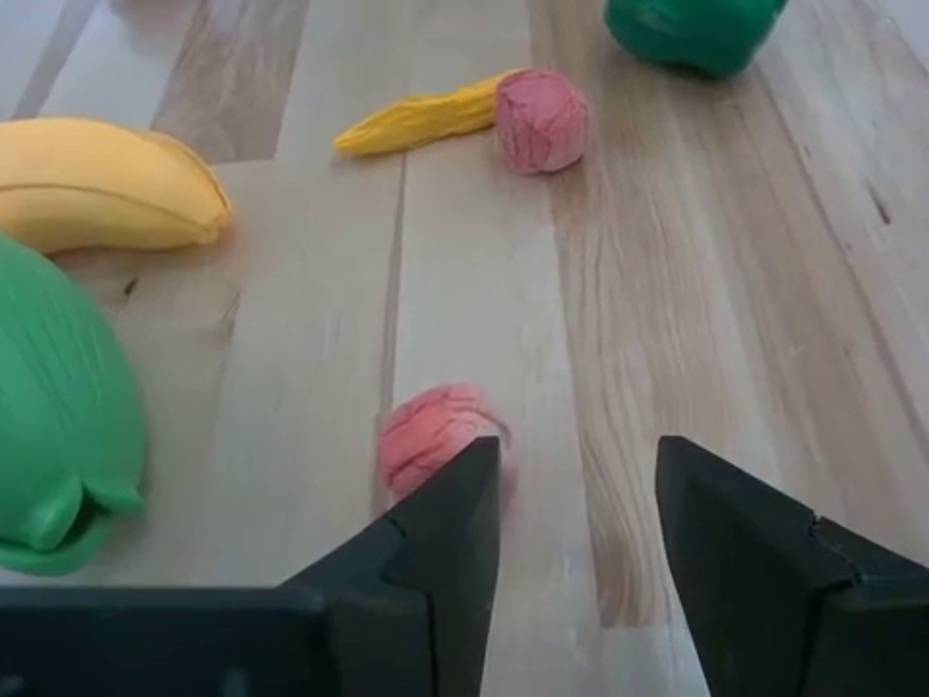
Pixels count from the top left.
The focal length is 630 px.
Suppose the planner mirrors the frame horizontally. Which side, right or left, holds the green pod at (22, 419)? right
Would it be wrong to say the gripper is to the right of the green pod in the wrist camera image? no
